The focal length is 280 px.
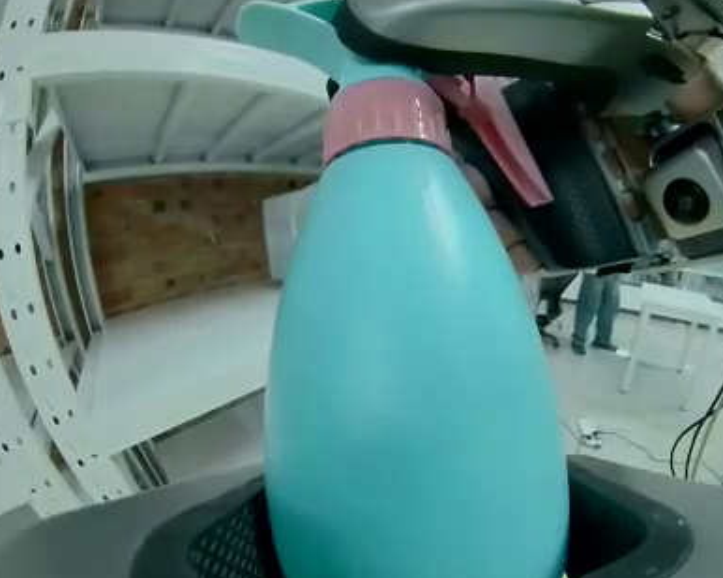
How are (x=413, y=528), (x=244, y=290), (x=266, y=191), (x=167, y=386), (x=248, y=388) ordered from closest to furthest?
1. (x=413, y=528)
2. (x=167, y=386)
3. (x=248, y=388)
4. (x=244, y=290)
5. (x=266, y=191)

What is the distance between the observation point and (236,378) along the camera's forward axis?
1.281 feet

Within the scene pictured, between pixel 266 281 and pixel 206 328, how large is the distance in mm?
433

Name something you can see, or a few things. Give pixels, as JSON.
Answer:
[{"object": "pink collar", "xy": [390, 124]}, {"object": "bottle", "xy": [416, 423]}]

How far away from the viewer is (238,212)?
1010 mm

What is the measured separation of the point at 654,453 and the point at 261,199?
237.4 cm

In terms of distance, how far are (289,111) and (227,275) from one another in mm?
641

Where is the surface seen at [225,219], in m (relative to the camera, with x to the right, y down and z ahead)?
(-0.479, -0.246, 0.981)

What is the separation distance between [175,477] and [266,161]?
1026mm

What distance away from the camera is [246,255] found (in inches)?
41.43

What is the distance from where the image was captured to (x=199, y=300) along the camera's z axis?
0.812 m

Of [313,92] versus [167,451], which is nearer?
[313,92]

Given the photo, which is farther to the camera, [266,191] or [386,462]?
[266,191]

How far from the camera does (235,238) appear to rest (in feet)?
3.329

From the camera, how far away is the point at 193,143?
66.5 centimetres

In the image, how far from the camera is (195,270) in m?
0.935

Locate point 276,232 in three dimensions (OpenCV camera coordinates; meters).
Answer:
(-0.247, -0.163, 0.825)

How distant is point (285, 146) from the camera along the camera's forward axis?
2.765 ft
